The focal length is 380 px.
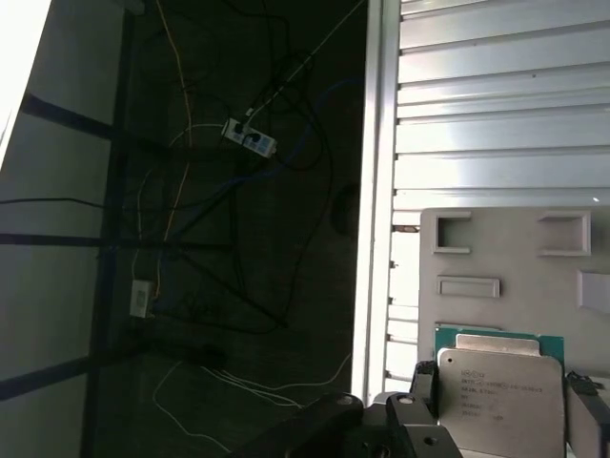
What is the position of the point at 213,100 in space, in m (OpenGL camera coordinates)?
(-0.342, 0.518, -1.440)

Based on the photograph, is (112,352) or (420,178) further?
(112,352)

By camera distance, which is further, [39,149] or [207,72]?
[207,72]

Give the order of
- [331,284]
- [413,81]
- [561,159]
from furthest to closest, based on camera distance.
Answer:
1. [331,284]
2. [413,81]
3. [561,159]

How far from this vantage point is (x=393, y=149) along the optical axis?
39.8 centimetres

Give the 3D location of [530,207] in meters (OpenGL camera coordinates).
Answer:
(0.213, 0.027, -0.352)

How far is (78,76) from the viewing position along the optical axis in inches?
53.96

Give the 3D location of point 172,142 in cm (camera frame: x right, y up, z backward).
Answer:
(-52.4, 37.3, -150.1)

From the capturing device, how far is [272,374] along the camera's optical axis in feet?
4.189

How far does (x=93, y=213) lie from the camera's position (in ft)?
4.833

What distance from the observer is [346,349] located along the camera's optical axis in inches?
46.82

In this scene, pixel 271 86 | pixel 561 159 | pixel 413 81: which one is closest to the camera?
pixel 561 159

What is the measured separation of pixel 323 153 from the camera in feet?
4.160

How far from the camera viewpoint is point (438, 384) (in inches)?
5.17

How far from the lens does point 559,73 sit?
0.356 metres

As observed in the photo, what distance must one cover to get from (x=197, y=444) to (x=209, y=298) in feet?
1.731

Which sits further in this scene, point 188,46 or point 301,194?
point 188,46

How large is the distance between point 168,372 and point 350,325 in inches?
29.21

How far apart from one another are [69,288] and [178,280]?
41.3 cm

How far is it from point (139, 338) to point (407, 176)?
1408 millimetres

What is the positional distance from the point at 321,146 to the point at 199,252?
23.61 inches

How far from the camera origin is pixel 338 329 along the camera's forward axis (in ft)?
3.950

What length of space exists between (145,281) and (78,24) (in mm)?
973
